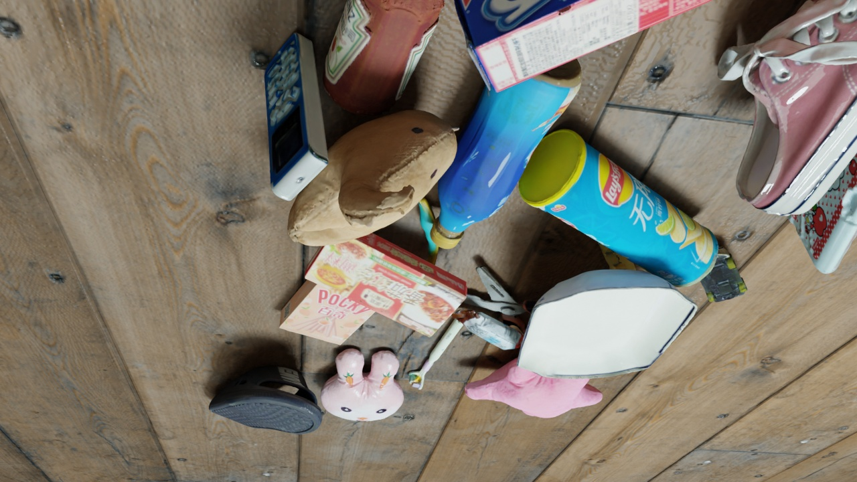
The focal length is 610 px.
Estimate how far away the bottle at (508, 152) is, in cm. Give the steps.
Edges: (573, 60), (448, 249)
Real span across the line of sight: about 19.1 cm
Span in pixels = sqrt((573 - 448)^2 + (249 - 60)^2) = 227 px
Depth = focal length * real span / span in pixels = 610 * 19.1 / 227 = 51.3 cm
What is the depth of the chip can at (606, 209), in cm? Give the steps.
Edges: (531, 156), (716, 259)
Real span across the line of sight: about 19.7 cm
Span in pixels = sqrt((716 - 531)^2 + (259 - 156)^2) = 212 px
Depth = focal length * real span / span in pixels = 610 * 19.7 / 212 = 56.7 cm
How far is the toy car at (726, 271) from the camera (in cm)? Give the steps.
Edges: (720, 248), (739, 295)
Real span across the line of sight: about 5.6 cm
Span in pixels = sqrt((739 - 720)^2 + (295 - 248)^2) = 51 px
Depth = focal length * real span / span in pixels = 610 * 5.6 / 51 = 67.0 cm
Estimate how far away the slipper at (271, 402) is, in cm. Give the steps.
Edges: (211, 400), (322, 417)
Real span across the line of sight: about 15.9 cm
Span in pixels = sqrt((322 - 211)^2 + (417 - 400)^2) = 112 px
Depth = focal length * real span / span in pixels = 610 * 15.9 / 112 = 86.6 cm
